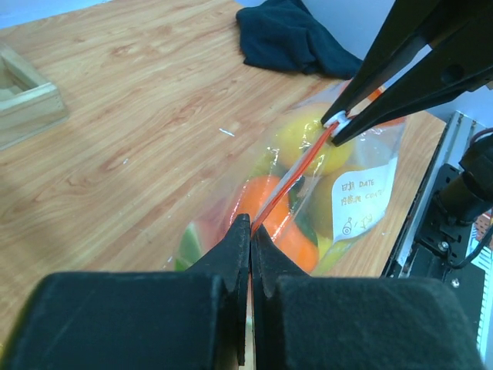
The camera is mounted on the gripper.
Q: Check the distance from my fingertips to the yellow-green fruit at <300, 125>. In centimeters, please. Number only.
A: 8.8
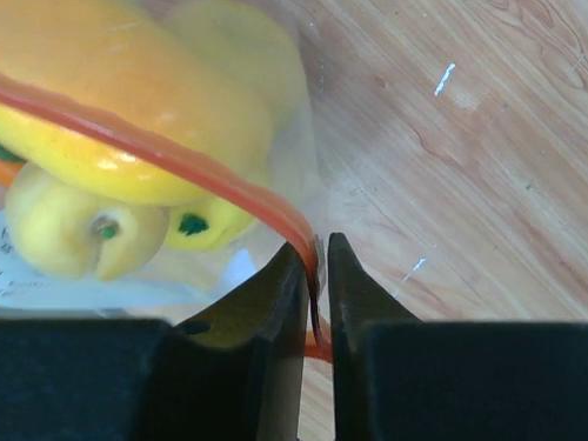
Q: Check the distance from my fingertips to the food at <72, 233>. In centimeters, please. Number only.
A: 10.1
